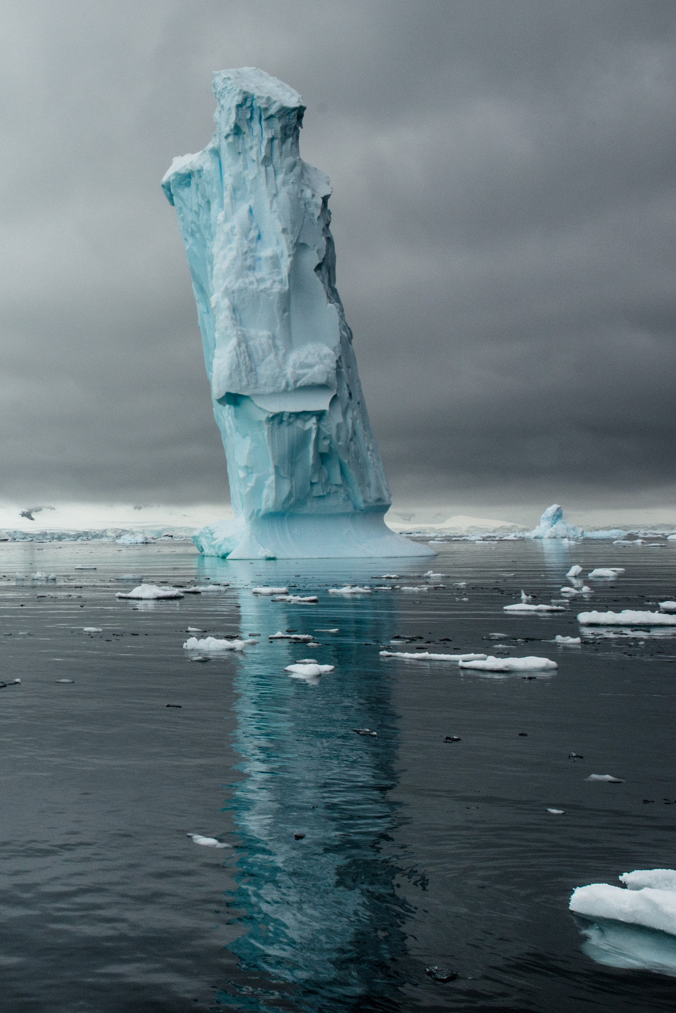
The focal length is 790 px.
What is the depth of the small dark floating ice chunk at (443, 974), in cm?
321.1
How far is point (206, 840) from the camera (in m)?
4.578
